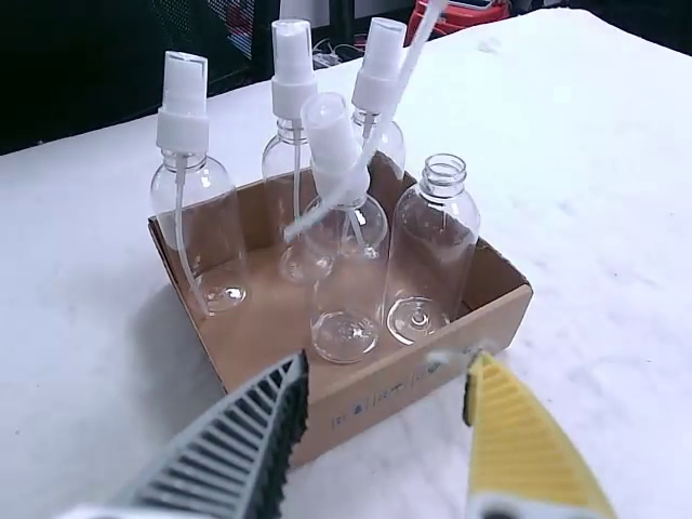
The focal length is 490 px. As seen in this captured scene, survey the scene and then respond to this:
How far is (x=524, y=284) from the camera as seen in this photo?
0.818 ft

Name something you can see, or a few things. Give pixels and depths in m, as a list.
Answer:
- cardboard box [489,316]: 0.246 m

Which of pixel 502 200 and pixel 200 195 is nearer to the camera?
pixel 200 195

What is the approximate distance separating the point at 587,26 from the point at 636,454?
1.940 ft

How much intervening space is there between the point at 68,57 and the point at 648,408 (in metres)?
0.648

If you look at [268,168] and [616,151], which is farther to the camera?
[616,151]

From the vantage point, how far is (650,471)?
0.245 meters

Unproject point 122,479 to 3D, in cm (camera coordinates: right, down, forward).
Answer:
(-11.2, 10.9, 24.3)

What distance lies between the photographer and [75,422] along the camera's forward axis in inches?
10.48

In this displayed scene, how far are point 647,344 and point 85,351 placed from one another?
0.341 m

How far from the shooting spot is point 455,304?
0.275 m

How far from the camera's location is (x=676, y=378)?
0.280 meters

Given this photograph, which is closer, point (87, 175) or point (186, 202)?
point (186, 202)

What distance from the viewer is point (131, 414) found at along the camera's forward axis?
269mm

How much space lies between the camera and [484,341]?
10.43 inches

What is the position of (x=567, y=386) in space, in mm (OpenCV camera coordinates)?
(125, 71, 278)

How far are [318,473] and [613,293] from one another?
22.3 centimetres

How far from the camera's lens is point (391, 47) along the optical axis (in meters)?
0.251
